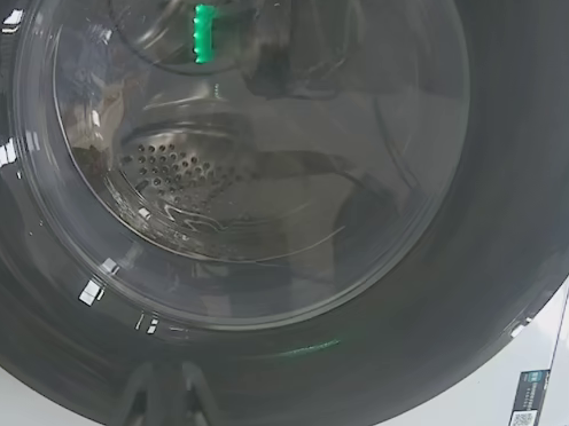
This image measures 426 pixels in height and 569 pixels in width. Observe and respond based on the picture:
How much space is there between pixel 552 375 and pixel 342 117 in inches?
11.31

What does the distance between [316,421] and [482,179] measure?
0.207m

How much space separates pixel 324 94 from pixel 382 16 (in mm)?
56

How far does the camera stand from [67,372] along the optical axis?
400 millimetres

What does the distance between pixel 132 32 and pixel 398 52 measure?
17.3 cm

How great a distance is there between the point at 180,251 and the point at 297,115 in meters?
0.131

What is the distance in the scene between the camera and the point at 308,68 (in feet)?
1.313

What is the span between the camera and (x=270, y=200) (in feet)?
1.389

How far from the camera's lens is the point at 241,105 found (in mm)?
408

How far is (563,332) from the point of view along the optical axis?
0.479 meters

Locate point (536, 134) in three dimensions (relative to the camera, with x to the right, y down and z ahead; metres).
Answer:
(0.151, -0.044, 0.382)

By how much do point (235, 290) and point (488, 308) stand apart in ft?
0.585

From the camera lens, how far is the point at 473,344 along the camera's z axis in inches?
16.25

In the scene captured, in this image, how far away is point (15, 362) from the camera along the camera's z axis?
390 millimetres

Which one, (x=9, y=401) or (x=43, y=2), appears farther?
(x=9, y=401)

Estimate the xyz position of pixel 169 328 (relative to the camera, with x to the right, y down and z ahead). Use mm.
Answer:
(-87, 89, 420)

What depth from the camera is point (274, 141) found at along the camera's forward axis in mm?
413

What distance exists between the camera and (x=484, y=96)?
1.272ft

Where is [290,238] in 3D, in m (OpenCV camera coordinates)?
(0.005, 0.021, 0.428)
